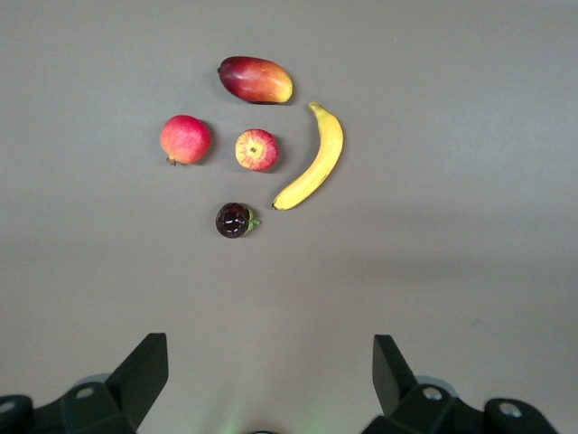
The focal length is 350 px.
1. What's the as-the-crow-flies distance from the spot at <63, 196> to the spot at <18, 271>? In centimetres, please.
18
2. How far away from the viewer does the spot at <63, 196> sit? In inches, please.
25
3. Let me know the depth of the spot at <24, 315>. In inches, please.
27
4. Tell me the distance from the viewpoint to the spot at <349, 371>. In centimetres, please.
68
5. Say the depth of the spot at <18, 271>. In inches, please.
27
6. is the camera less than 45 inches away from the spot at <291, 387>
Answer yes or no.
Yes
